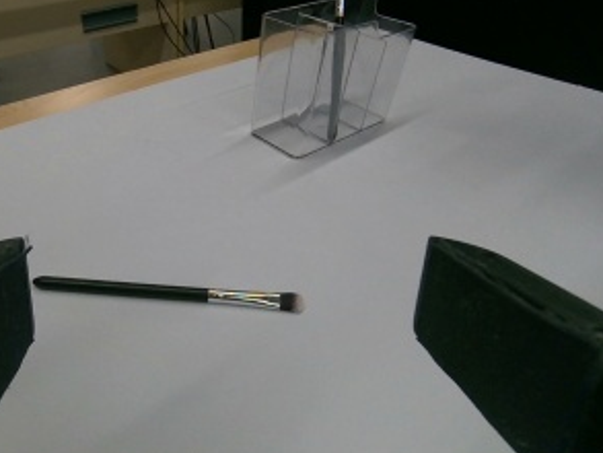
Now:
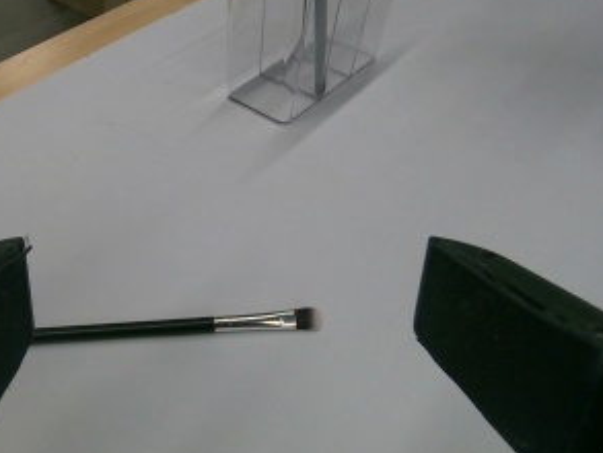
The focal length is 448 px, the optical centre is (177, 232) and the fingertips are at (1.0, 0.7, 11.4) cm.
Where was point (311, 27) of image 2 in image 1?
[328, 91]
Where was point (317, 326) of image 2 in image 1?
[300, 309]
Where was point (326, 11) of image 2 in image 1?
[341, 81]
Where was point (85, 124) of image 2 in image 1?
[122, 139]
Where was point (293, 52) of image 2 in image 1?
[308, 107]
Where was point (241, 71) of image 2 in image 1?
[265, 116]
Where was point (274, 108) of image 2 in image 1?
[290, 145]
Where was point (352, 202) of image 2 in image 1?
[348, 222]
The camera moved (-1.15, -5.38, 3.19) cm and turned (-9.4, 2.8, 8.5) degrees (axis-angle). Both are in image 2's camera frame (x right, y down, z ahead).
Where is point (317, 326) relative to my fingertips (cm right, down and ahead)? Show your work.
Match in image 1: (300, 309)
Lens distortion: small
Without the rotation = (300, 309) rotated by (9.4, -2.8, -8.5) degrees = (280, 218)
Parallax in y = 218 − 326 = -108 px
Pixels from centre = 218 − 232 = -14 px
Depth = (focal length × move down − pixels from centre × move ahead) ÷ parallax = (448 × (-5.38) − (-14) × 3.19) ÷ (-108) = (-2410.24 − (-44.66)) ÷ (-108) = -2365.58 ÷ (-108) = 21.9 cm
Right of the camera = (x − centre x) × depth ÷ focal length = (317 − 177) × 21.9 ÷ 448 = 6.8 cm
Down from the camera = (y − centre y) × depth ÷ focal length = (326 − 232) × 21.9 ÷ 448 = 4.6 cm
Offset = (right, down, depth) − fingertips = (6.8, 4.6, 21.9) − (1.0, 0.7, 11.4) = (5.8, 3.9, 10.5) cm
Between the fingers? no
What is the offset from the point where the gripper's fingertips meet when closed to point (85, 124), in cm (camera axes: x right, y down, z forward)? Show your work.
Match in image 1: (122, 139)
Lens distortion: small
Without the rotation = (122, 139) rotated by (9.4, -2.8, -8.5) degrees = (77, 70)
Parallax in y = 70 − 124 = -54 px
Pixels from centre = 70 − 232 = -162 px
Depth = (focal length × move down − pixels from centre × move ahead) ÷ parallax = (448 × (-5.38) − (-162) × 3.19) ÷ (-54) = (-2410.24 − (-516.78)) ÷ (-54) = -1893.46 ÷ (-54) = 35.1 cm
Right of the camera = (x − centre x) × depth ÷ focal length = (85 − 177) × 35.1 ÷ 448 = -7.2 cm
Down from the camera = (y − centre y) × depth ÷ focal length = (124 − 232) × 35.1 ÷ 448 = -8.5 cm
Offset = (right, down, depth) − fingertips = (-7.2, -8.5, 35.1) − (1.0, 0.7, 11.4) = (-8.2, -9.2, 23.7) cm
Between the fingers? no
